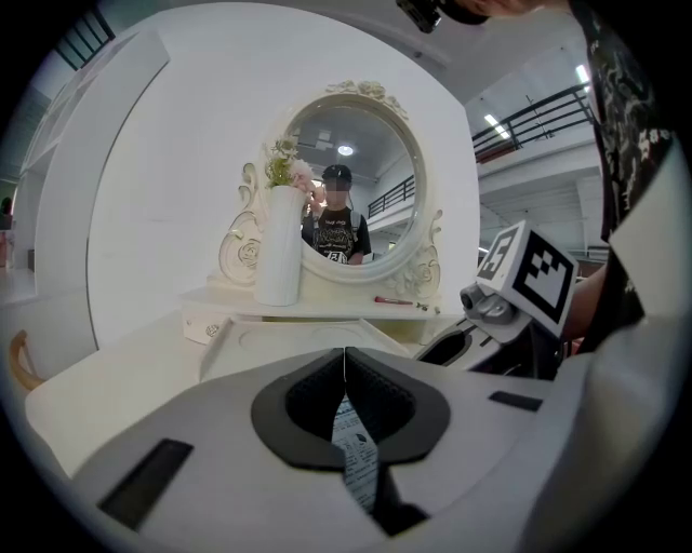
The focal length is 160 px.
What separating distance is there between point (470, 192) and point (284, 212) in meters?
0.797

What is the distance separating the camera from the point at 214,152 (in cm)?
30.8

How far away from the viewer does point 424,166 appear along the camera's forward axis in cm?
46.5

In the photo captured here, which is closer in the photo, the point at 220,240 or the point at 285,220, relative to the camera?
the point at 285,220

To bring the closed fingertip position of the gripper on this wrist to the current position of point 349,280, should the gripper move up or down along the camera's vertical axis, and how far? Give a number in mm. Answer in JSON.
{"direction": "up", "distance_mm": 33}

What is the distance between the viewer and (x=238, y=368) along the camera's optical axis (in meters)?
0.134

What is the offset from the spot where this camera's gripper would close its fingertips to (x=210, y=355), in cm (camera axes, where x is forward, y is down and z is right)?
(2.0, 3.4, -14.7)

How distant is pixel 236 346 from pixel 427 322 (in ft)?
1.354

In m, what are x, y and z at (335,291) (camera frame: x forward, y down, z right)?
(0.433, 0.050, -0.023)

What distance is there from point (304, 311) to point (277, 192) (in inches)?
9.45

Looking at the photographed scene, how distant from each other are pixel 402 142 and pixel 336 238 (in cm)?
44.3

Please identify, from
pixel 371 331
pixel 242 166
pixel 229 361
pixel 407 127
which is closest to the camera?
pixel 229 361

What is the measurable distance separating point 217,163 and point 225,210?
140 millimetres

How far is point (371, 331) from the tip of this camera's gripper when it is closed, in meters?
0.173

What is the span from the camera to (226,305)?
0.251 m

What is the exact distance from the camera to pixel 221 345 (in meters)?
0.160

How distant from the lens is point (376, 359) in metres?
0.085

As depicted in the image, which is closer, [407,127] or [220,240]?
[220,240]

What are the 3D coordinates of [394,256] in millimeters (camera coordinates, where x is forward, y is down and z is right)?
(460, -47, 145)

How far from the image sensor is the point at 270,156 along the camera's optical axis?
26.4 cm

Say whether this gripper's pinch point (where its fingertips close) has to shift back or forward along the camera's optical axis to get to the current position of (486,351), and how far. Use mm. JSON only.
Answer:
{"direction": "back", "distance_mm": 19}

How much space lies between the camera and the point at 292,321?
0.292 meters

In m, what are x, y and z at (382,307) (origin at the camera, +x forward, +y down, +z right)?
(0.407, 0.089, 0.098)

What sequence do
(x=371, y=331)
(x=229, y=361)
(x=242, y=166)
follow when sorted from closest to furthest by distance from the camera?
(x=229, y=361)
(x=371, y=331)
(x=242, y=166)

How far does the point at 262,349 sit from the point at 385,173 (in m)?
0.593

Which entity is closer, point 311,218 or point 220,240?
point 220,240

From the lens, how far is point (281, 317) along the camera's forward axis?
284 millimetres
